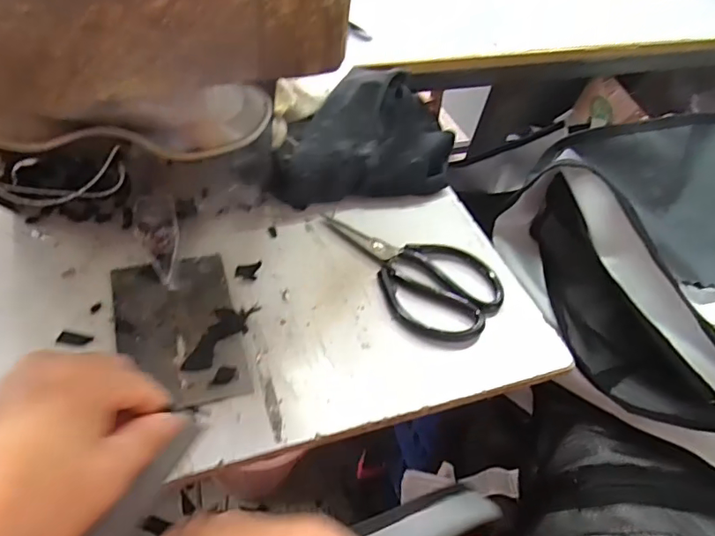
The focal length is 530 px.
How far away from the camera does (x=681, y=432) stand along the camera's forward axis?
472 mm

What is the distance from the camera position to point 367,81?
0.533 m

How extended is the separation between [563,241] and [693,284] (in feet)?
0.495

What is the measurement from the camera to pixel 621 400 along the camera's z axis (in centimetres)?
47.7

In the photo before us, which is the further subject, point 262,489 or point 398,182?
point 262,489

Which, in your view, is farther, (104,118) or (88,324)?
(88,324)

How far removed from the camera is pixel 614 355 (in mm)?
534

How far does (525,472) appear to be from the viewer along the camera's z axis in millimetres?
550

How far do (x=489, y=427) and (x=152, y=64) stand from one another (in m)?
0.522

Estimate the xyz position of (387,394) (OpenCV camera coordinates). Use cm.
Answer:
(2.2, 9.5, 39.7)

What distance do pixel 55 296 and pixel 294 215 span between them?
0.222 metres

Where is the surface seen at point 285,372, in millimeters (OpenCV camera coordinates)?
(-55, 79, 397)

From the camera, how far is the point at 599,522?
0.446 m

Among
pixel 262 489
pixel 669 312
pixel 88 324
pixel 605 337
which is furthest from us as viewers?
pixel 262 489

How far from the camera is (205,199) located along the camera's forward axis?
0.503 m

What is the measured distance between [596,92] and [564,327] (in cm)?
108.3

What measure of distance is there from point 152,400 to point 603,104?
1.407 metres

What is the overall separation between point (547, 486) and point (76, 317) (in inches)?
17.40

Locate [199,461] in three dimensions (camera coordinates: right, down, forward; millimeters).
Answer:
(-105, 128, 342)

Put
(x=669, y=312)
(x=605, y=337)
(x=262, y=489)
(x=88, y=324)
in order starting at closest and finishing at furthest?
1. (x=88, y=324)
2. (x=669, y=312)
3. (x=605, y=337)
4. (x=262, y=489)

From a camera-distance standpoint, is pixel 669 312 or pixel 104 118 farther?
pixel 669 312

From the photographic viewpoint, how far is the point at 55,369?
21.4 centimetres

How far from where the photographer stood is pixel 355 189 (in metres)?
0.542
